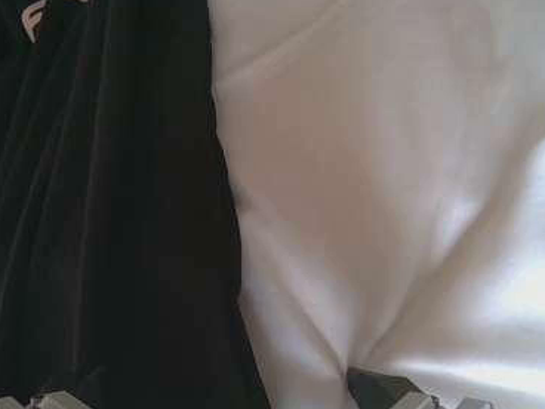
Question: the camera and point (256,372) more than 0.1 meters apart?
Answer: Yes.

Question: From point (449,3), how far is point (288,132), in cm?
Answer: 8.0 centimeters.

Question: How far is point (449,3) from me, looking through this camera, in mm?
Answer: 241 millimeters.

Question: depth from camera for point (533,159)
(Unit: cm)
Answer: 19.5 centimeters.

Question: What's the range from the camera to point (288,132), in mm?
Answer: 265 millimeters.

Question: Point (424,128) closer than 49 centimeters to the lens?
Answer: Yes.

